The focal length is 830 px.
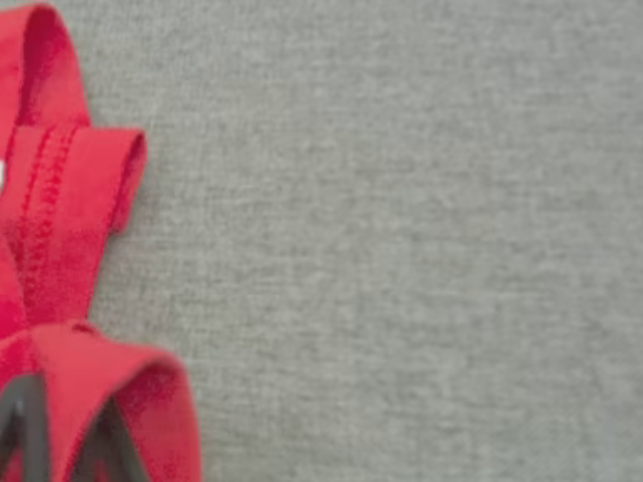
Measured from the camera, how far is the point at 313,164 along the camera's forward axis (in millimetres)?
176

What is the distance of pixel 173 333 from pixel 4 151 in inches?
2.00

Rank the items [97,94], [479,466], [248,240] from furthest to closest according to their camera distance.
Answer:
1. [97,94]
2. [248,240]
3. [479,466]

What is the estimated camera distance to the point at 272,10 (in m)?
0.204

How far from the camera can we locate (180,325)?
0.498 ft

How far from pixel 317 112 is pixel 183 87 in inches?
1.18

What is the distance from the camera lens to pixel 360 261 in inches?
6.39

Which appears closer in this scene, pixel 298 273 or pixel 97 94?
pixel 298 273

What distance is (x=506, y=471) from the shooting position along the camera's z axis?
0.462 ft

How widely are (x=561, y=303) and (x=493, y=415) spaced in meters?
0.025

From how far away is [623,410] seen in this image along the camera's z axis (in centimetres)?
14.9

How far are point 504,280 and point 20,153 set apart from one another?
92 mm

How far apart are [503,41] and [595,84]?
2.1cm

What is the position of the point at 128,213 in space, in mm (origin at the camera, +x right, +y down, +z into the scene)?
(-37, -6, 162)

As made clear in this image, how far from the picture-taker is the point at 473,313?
0.157m

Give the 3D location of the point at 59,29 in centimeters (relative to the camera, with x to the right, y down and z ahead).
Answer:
(-5.8, -4.9, 18.5)

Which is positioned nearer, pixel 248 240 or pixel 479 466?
pixel 479 466

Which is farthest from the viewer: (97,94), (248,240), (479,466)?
(97,94)

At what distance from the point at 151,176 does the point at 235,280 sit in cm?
3.1

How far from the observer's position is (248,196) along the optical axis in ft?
0.558

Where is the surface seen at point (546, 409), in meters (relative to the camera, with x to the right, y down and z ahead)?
(0.035, 0.028, 0.147)

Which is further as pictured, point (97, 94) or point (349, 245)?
point (97, 94)

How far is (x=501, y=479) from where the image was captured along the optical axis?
14.0 centimetres
